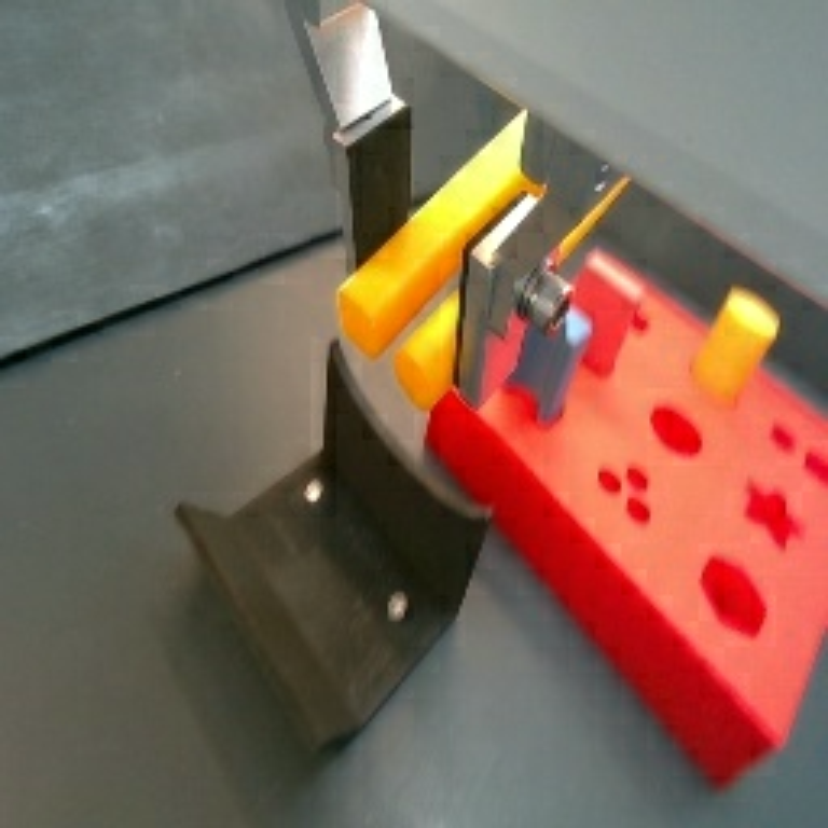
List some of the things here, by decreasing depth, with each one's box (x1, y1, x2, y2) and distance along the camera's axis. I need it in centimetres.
red block: [572, 249, 640, 375], 33.8 cm
black metal bracket: [178, 343, 488, 747], 29.3 cm
red shape sorting board: [427, 281, 828, 783], 29.0 cm

